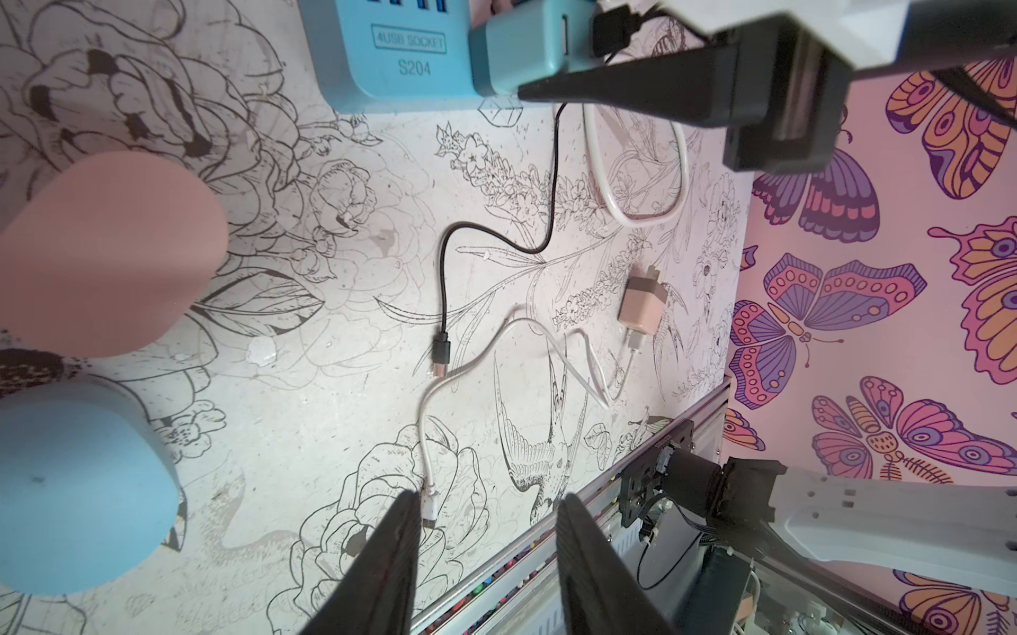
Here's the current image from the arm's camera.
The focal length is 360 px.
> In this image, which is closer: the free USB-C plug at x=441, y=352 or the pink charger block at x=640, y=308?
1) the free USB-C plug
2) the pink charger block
1) the free USB-C plug
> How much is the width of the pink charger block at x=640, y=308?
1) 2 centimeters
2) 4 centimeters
2) 4 centimeters
